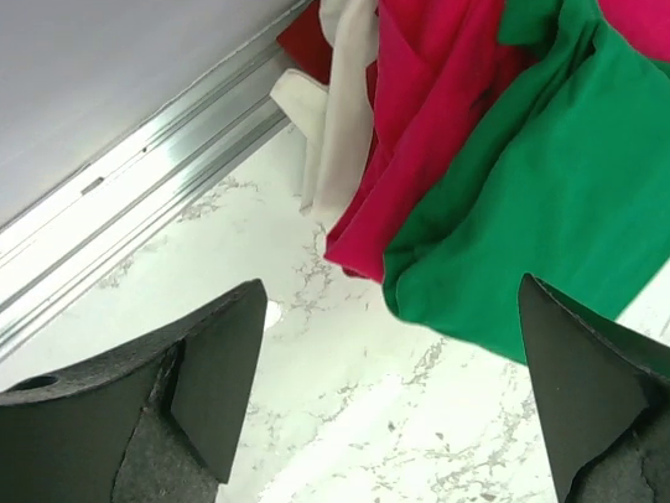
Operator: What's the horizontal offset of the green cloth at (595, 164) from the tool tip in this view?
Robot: Close to 9.9 centimeters to the right.
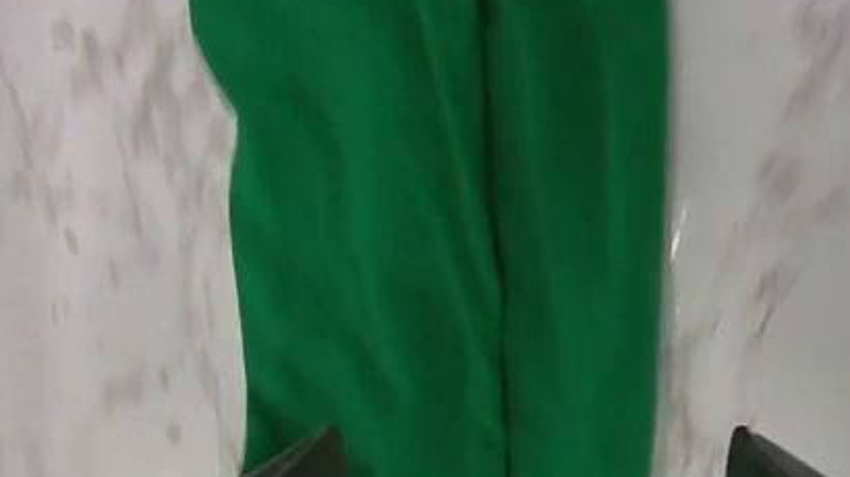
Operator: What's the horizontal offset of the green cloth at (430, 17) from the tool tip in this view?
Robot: Close to 3.4 centimeters to the left.
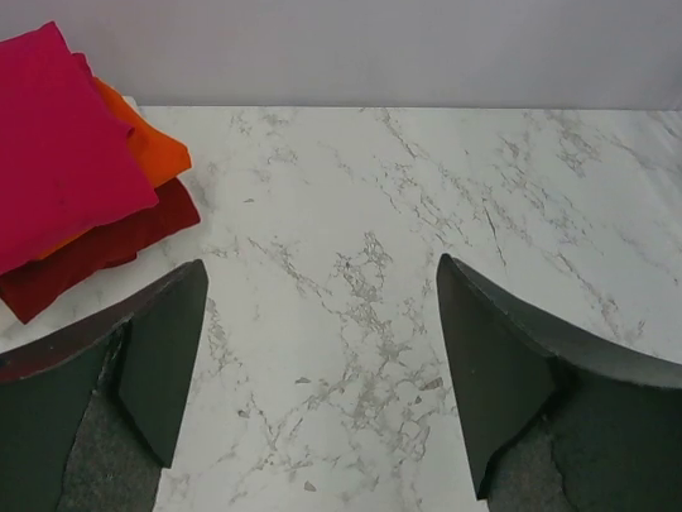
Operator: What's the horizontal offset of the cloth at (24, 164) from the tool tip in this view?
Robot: Close to 24.6 centimeters to the left.
